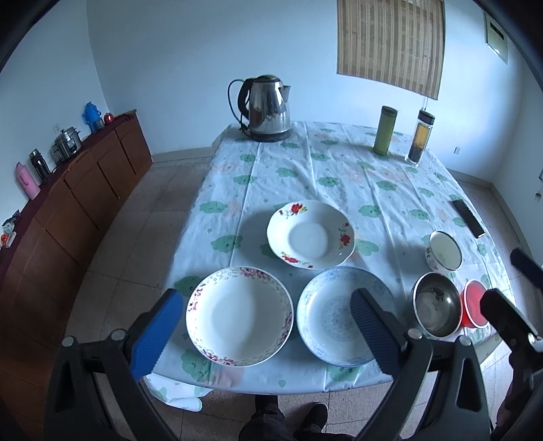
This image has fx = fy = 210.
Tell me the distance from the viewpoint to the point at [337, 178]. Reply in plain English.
That's 22.0 in.

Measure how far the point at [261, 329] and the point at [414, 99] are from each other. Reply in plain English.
About 96.2 in apart.

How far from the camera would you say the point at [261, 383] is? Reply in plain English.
10.2 in.

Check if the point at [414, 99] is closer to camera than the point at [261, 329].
no

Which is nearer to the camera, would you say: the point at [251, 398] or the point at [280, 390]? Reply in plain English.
The nearer one is the point at [280, 390].

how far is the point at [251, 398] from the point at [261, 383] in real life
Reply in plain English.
Looks like 33.1 in.

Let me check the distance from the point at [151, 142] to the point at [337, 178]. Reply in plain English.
Somewhere around 98.0 in.

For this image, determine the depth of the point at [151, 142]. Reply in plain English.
The camera is 85.1 in from the point at [151, 142].

